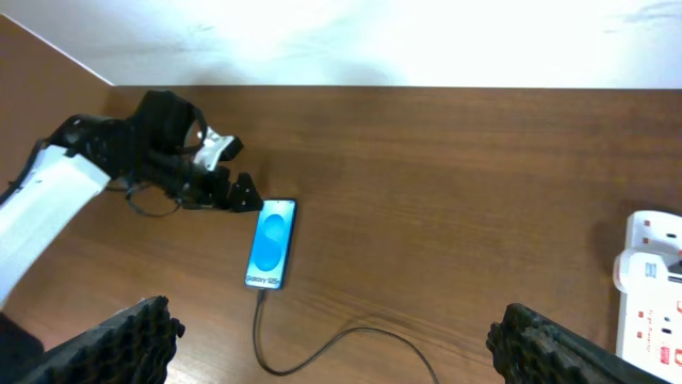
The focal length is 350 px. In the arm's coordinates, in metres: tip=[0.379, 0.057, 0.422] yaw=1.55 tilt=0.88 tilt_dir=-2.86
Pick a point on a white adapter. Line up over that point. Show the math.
White adapter: pixel (647, 267)
Spot straight below the gripper: (448, 333)
Gap right in the picture ≈ 0.220 m
Gap up in the picture ≈ 0.066 m
Picture right, in the arm's axes = (cos(yaw), sin(yaw)) = (cos(1.55), sin(1.55)) = (0.021, 1.000)
Picture up, in the arm's axes = (-sin(yaw), cos(yaw)) = (-1.000, 0.021)
Move = gap right · picture right + gap up · picture up = 0.220 · (0.021, 1.000) + 0.066 · (-1.000, 0.021) = (-0.061, 0.221) m
Target = tip + move = (0.379, 0.057) + (-0.061, 0.221) = (0.318, 0.278) m
Length of the move = √((-0.061)² + 0.221²) = 0.229 m
Lined up before moving (within 0.02 m)? 0.229 ≥ 0.02, so no
